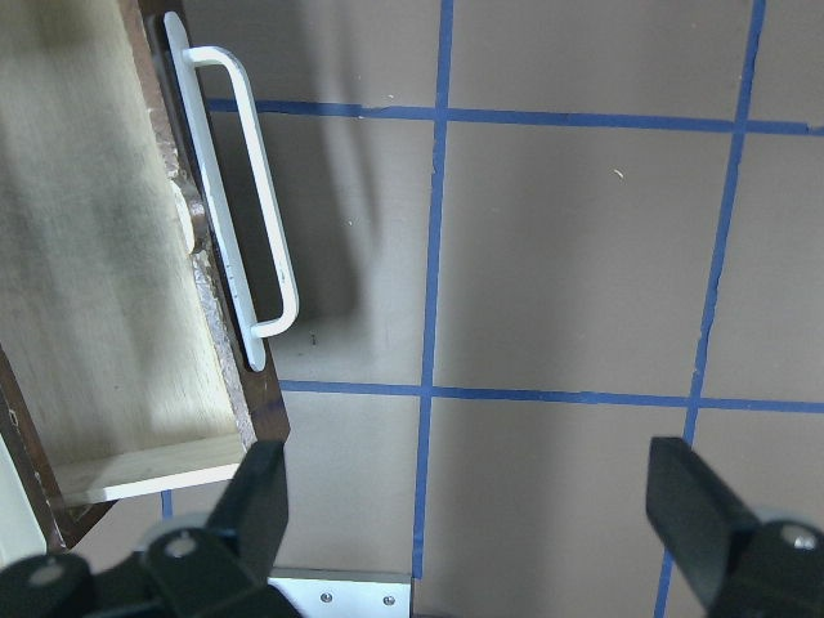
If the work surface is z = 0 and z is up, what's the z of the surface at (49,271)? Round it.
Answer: 8 centimetres
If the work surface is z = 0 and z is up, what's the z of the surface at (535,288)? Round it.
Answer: 0 centimetres
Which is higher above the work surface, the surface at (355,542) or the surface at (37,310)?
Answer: the surface at (37,310)
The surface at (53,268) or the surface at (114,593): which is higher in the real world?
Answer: the surface at (114,593)
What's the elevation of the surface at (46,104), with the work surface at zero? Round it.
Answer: 8 centimetres
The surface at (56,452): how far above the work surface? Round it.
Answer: 10 centimetres
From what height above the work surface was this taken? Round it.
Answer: 49 centimetres
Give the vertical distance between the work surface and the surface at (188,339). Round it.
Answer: 8 centimetres
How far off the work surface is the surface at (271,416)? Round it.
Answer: 13 centimetres
